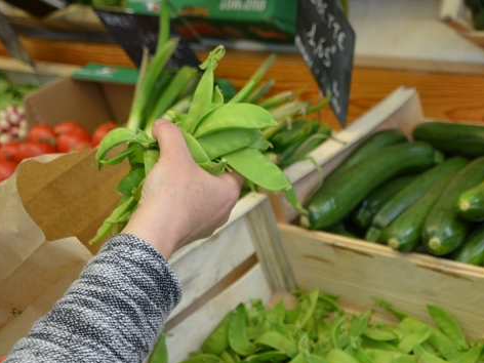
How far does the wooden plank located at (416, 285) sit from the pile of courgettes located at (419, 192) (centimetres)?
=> 11.2 cm
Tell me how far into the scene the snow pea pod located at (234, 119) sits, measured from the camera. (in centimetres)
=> 77.1 cm
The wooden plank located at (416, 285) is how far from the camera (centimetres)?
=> 93.3 cm
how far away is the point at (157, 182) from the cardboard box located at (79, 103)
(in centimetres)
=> 72.4 cm
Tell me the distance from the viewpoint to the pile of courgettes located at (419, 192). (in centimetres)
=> 100.2 cm
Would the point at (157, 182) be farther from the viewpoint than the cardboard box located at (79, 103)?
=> no
